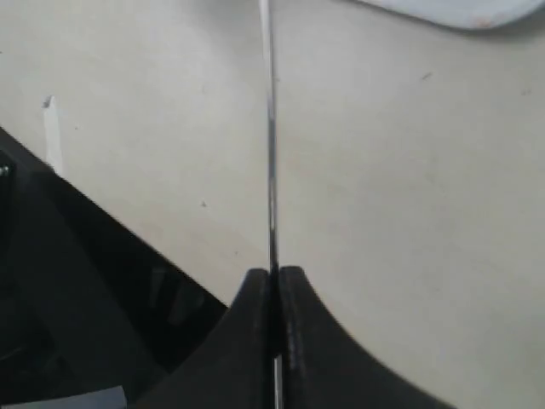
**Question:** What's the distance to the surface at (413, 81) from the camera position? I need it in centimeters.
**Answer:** About 19.2 cm.

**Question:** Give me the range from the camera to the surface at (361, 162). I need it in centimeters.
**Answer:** About 20.6 cm.

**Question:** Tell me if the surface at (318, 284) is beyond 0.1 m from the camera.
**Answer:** Yes.

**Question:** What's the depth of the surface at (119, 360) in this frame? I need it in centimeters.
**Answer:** About 39.4 cm.

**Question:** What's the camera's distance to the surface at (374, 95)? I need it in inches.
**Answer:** About 7.9 in.

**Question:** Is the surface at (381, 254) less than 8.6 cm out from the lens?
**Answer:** No.

